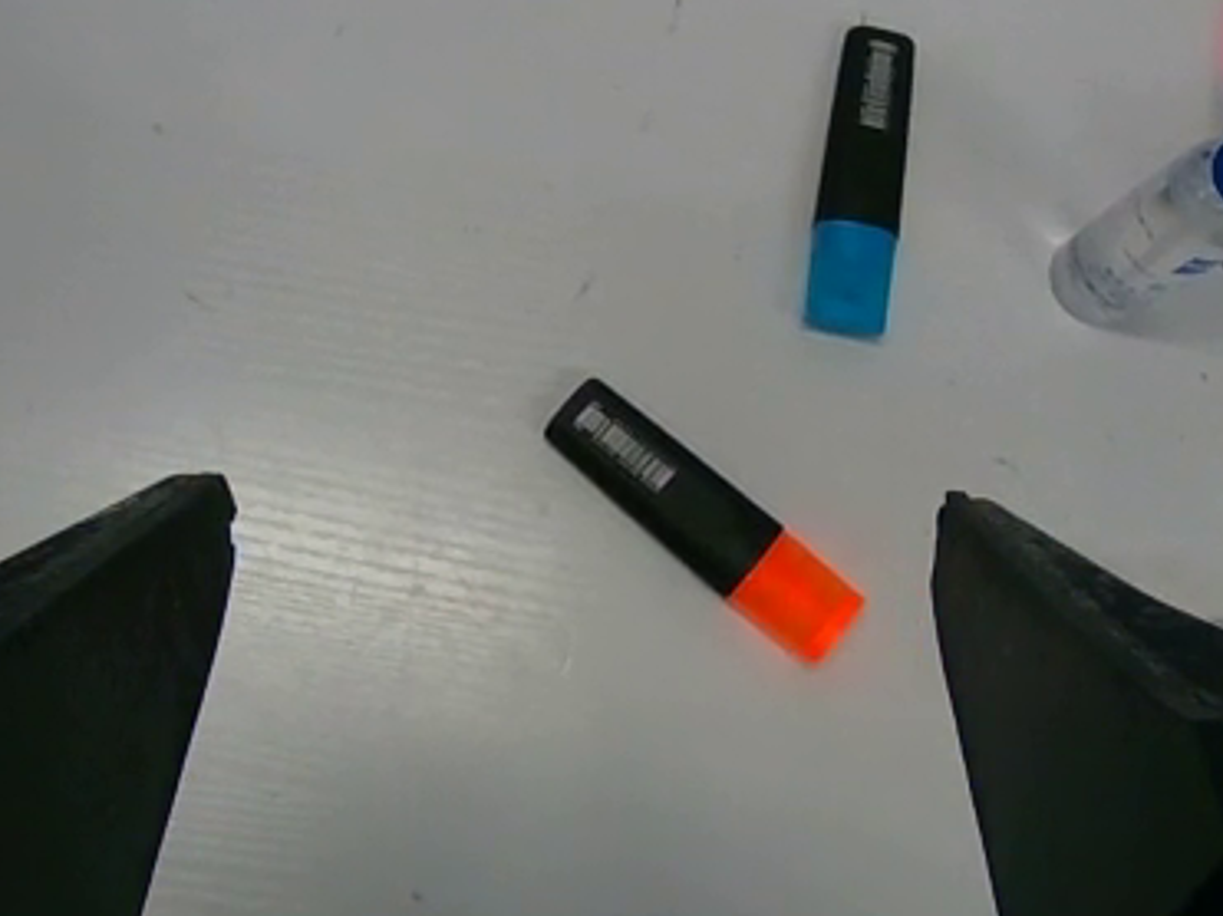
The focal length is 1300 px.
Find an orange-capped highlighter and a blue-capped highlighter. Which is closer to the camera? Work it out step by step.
Orange-capped highlighter: at (710, 525), depth ~ 37.4 cm
Blue-capped highlighter: at (871, 103), depth ~ 41.5 cm
Compare the depths: 37.4 < 41.5
Closer: orange-capped highlighter
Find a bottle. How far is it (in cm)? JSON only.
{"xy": [1214, 202], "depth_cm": 33.9}
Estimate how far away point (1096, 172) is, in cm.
43.5
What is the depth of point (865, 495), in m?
0.398
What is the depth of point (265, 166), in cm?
39.7
